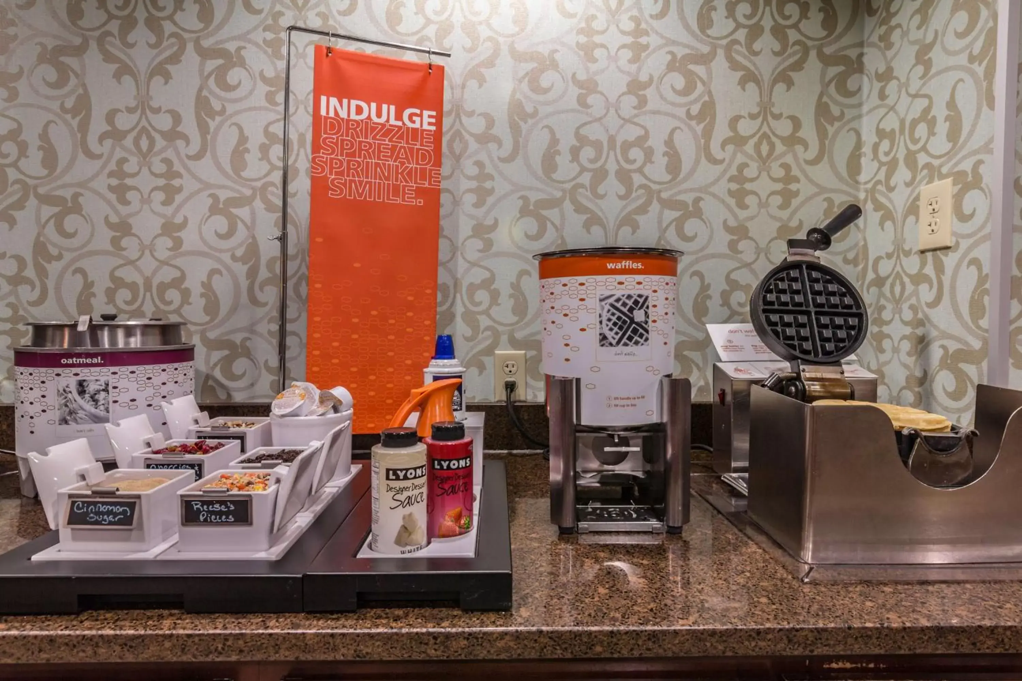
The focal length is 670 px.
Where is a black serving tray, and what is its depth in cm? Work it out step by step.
Location: (418, 573)
Edge pixels: (304, 585), (510, 546)
Apparent span = sqrt((510 - 304)^2 + (585 - 546)^2) = 210 px
Real span ≈ 28.4 cm
Distance = focal length * real span / apparent span = 670 * 28.4 / 210 = 90.6 cm
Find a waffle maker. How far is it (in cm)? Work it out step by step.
Location: (810, 318)
Edge pixels: (806, 401), (815, 228)
Apparent span = sqrt((815 - 806)^2 + (401 - 228)^2) = 173 px
Real span ≈ 30.3 cm
Distance = focal length * real span / apparent span = 670 * 30.3 / 173 = 117.3 cm
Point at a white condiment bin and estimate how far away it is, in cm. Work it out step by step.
Location: (144, 516)
Edge pixels: (59, 528), (190, 481)
Apparent span = sqrt((190 - 59)^2 + (528 - 481)^2) = 139 px
Real span ≈ 19.7 cm
Distance = focal length * real span / apparent span = 670 * 19.7 / 139 = 95.0 cm
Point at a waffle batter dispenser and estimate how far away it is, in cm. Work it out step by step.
Location: (614, 391)
Edge pixels: (604, 248), (624, 530)
Apparent span = sqrt((624 - 604)^2 + (530 - 248)^2) = 283 px
Real span ≈ 48.2 cm
Distance = focal length * real span / apparent span = 670 * 48.2 / 283 = 114.1 cm
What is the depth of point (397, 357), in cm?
159.9
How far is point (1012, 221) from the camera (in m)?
1.289
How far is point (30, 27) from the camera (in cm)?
163.3
